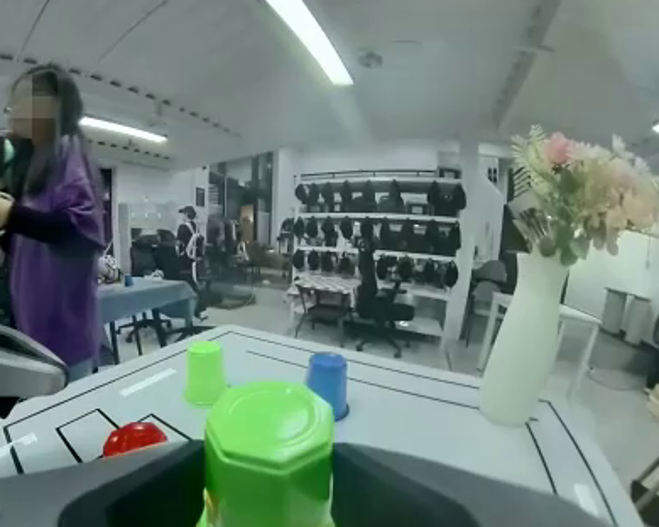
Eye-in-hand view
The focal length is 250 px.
| the spot at (261, 331) z distance from camera | 0.60 metres. |
| distance between the spot at (473, 340) and the spot at (261, 331) | 3.48 metres. |
| the spot at (473, 340) range from camera | 3.23 metres. |
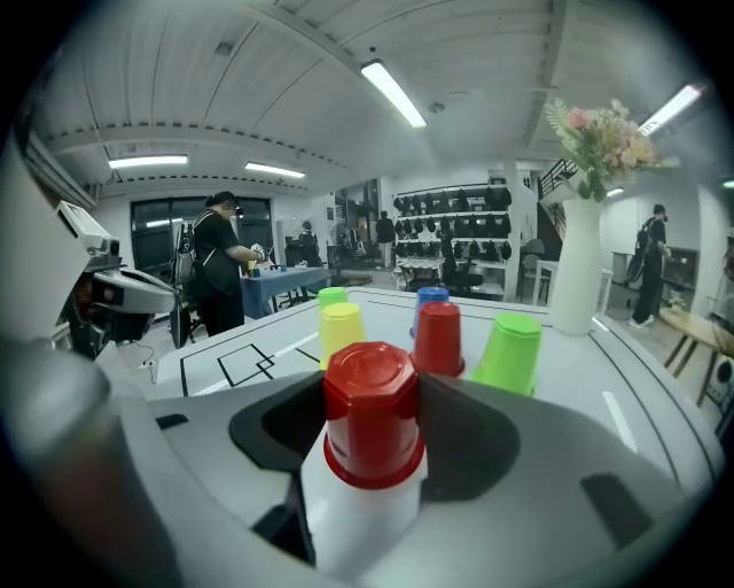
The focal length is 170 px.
| the spot at (412, 195) z distance from camera | 2.85 metres. |
| distance between the spot at (271, 227) and the spot at (412, 195) | 3.99 metres. |
| the spot at (342, 168) range from camera | 3.70 metres. |
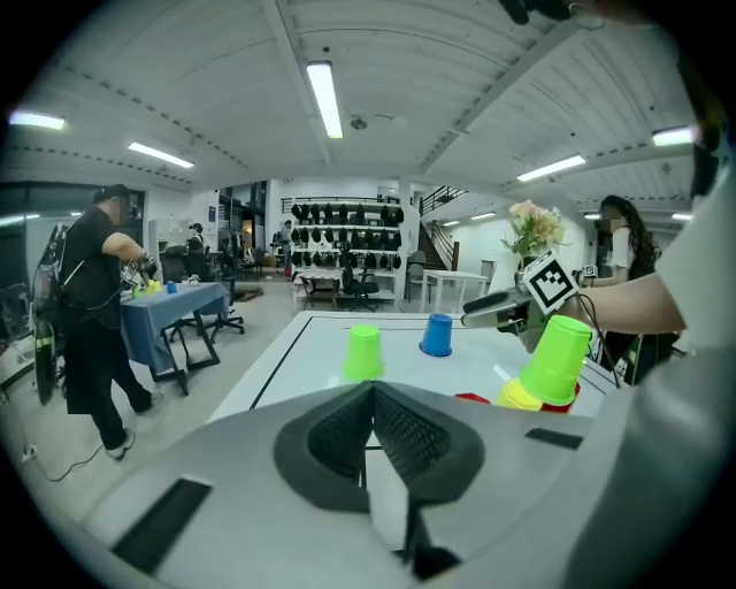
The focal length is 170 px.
| the spot at (443, 183) z distance from camera | 3.19 metres. |
| distance between the spot at (443, 183) and the spot at (393, 201) | 1.32 metres. |
| the spot at (420, 350) range from camera | 0.36 metres. |
